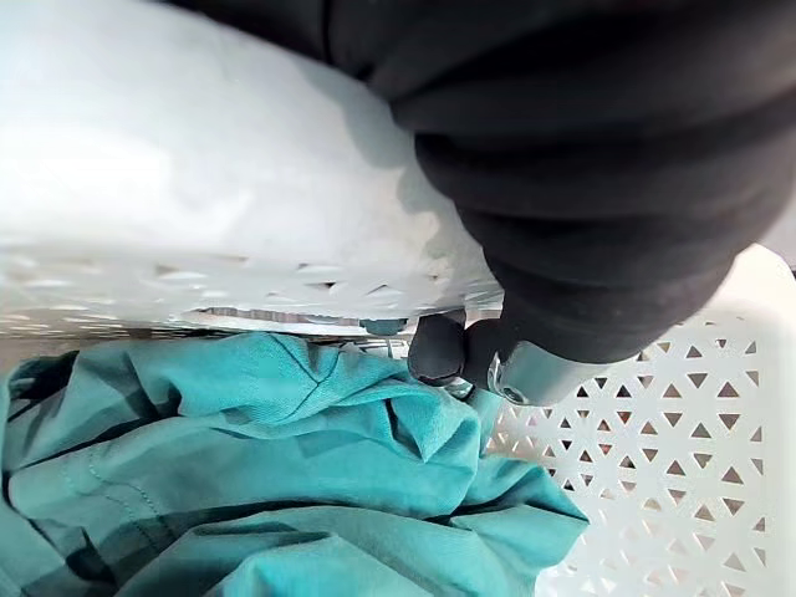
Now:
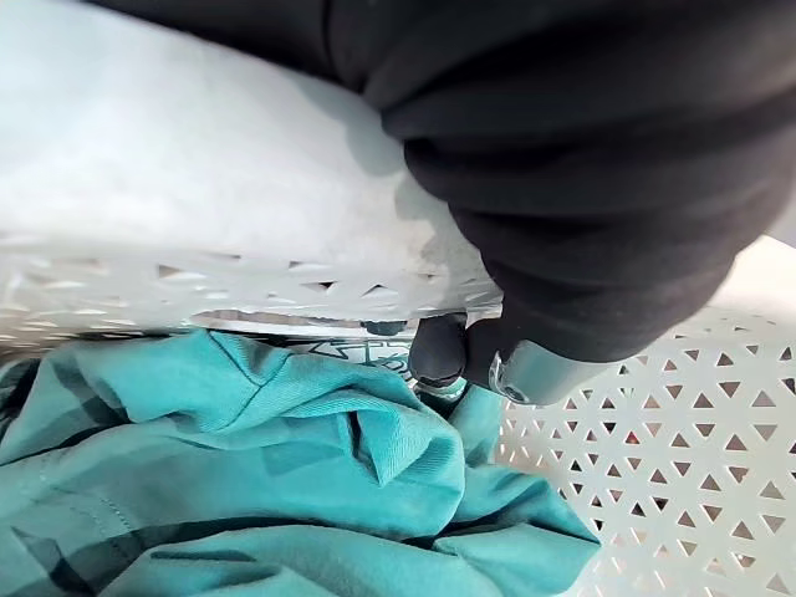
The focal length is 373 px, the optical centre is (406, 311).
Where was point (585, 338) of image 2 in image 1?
on the gripper
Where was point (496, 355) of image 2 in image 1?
on the gripper
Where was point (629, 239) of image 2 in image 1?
on the gripper
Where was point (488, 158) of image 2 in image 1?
on the gripper
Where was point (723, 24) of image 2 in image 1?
on the gripper
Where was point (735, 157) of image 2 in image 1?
on the gripper
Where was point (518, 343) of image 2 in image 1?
on the gripper
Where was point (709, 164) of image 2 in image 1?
on the gripper
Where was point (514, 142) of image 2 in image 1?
on the gripper
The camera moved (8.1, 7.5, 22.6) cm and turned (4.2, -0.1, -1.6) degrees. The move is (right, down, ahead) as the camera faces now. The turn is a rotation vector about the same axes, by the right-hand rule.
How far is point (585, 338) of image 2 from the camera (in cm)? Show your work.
Same point in image 1: it moves with the camera, so can't triangulate
Depth by eye ≈ 7.0 cm
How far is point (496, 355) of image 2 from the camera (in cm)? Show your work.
Same point in image 1: it moves with the camera, so can't triangulate
Depth by eye ≈ 10.1 cm
